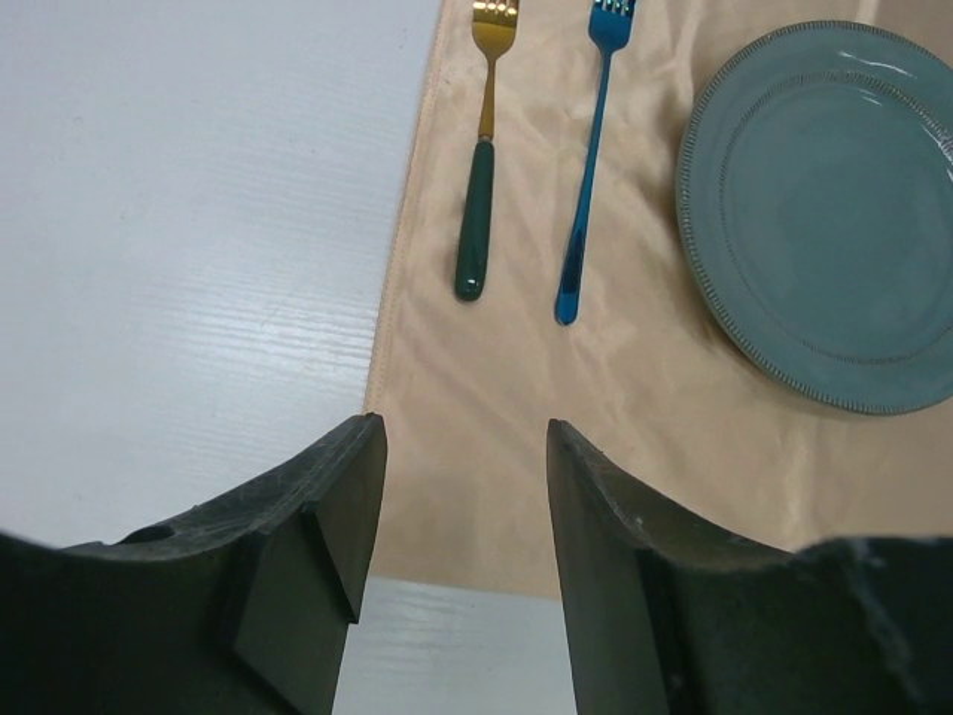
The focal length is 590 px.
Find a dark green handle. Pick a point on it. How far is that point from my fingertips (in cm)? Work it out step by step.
Where the fingertips would meet: pixel (465, 426), depth ≈ 15.0 cm
Dark green handle: pixel (474, 231), depth ≈ 28.5 cm
Forward = object depth − fingertip depth = 28.5 − 15.0 = 13.5 cm
Right of the fingertips ≈ 0.0 cm
Down from the fingertips ≈ -8.0 cm
Straight-line distance = √(forward² + right² + down²) = √(13.5² + 0.0² + (-8.0)²) = 15.7 cm
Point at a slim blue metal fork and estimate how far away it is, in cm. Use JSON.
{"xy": [614, 37], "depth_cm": 31.6}
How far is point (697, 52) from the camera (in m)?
0.328
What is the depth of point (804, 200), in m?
0.322
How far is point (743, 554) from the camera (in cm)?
6.7
